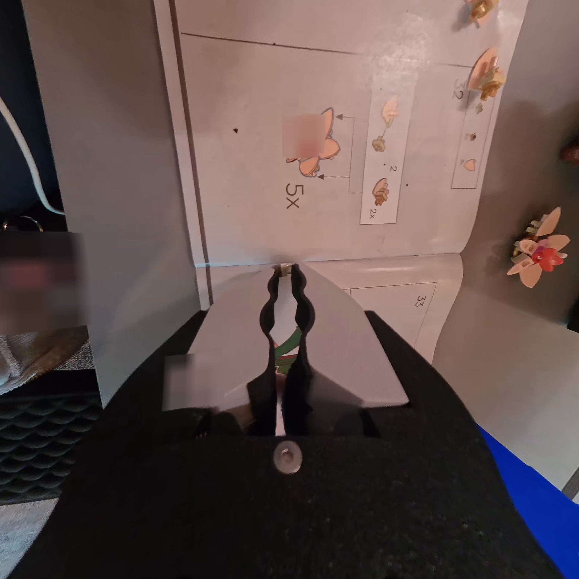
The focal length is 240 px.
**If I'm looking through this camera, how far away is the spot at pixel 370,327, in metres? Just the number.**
0.087

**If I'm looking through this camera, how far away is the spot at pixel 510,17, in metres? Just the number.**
0.124

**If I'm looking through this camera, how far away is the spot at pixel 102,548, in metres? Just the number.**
0.038

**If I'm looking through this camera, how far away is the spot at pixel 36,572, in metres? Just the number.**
0.039

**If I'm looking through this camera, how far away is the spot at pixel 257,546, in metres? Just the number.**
0.039

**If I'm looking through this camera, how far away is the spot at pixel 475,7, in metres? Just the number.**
0.115

